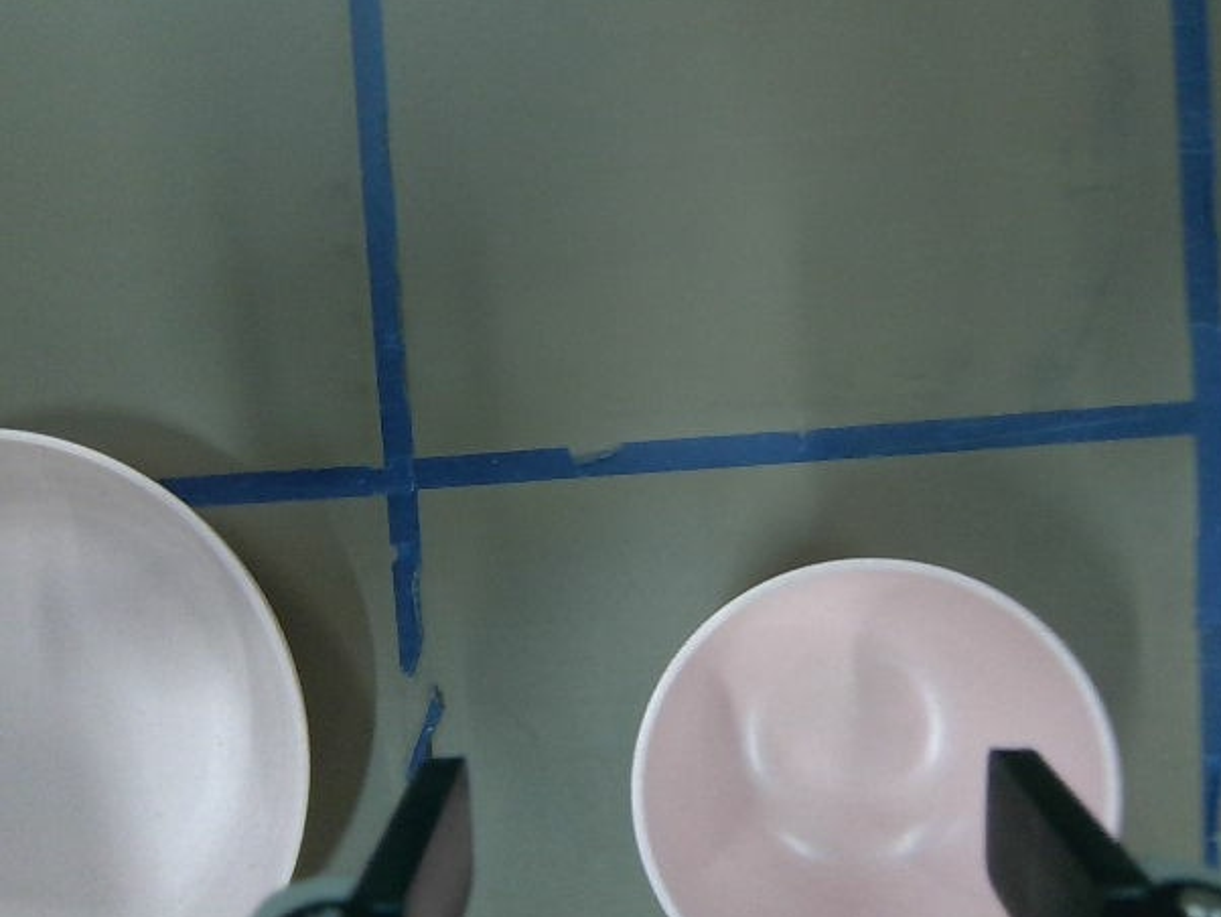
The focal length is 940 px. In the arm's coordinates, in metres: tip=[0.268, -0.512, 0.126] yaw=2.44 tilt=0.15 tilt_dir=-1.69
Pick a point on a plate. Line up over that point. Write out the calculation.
Plate: pixel (822, 725)
Spot straight below the gripper: (730, 651)
Error right in the image ≈ 0.028 m
Error up in the image ≈ -0.026 m
Image right, in the arm's axes = (cos(yaw), sin(yaw)) = (cos(2.44), sin(2.44)) = (-0.764, 0.645)
Image up, in the arm's axes = (-sin(yaw), cos(yaw)) = (-0.645, -0.764)
Move = error right × image right + error up × image up = 0.028 × (-0.764, 0.645) + (-0.026) × (-0.645, -0.764) = (-0.005, 0.038) m
Target = tip + move = (0.268, -0.512) + (-0.005, 0.038) = (0.263, -0.474) m
Distance to move = √((-0.005)² + 0.038²) = 0.038 m
Already lined up (within 0.02 m)? 0.038 ≥ 0.02, so no
